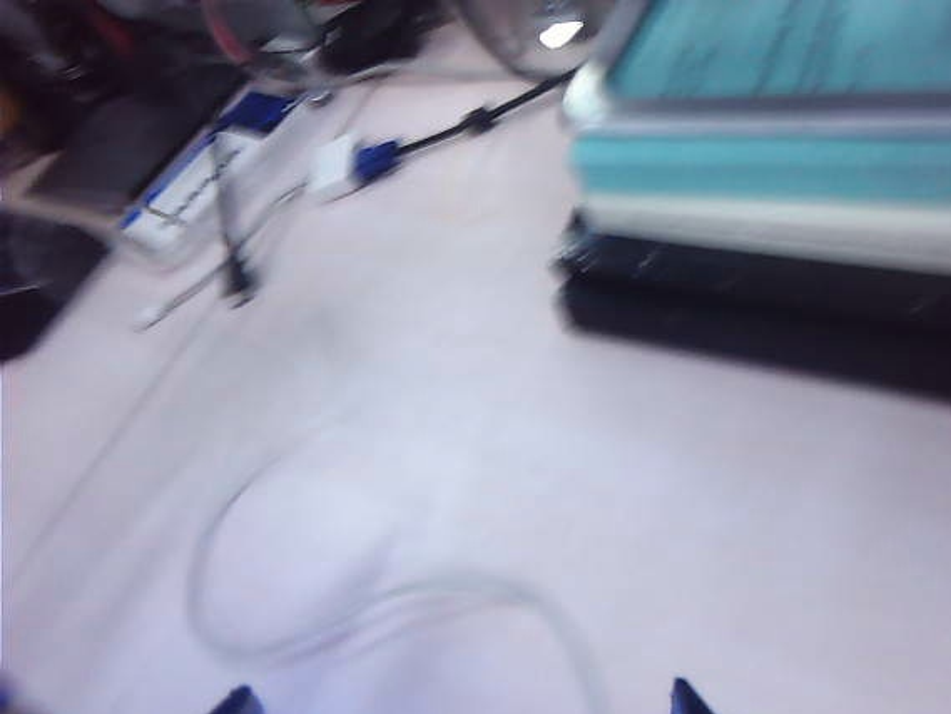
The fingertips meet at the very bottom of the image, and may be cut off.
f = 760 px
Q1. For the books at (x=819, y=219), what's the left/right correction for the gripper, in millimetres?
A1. Right: 121 mm.

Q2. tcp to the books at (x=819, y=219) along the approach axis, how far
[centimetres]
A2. 25.7 cm.

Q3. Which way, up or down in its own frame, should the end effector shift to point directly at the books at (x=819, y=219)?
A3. Down.

